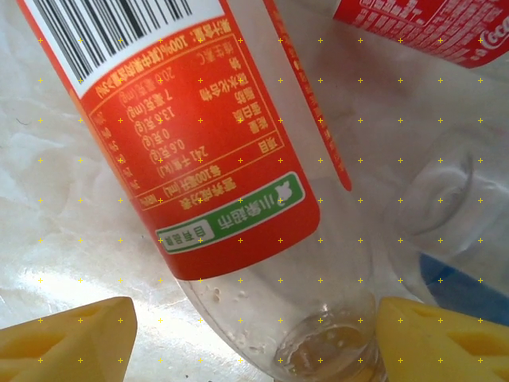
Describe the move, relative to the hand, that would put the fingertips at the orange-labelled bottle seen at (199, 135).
Shift 1.2 centimeters to the left, 5.6 centimeters up and 0.8 centimeters back.

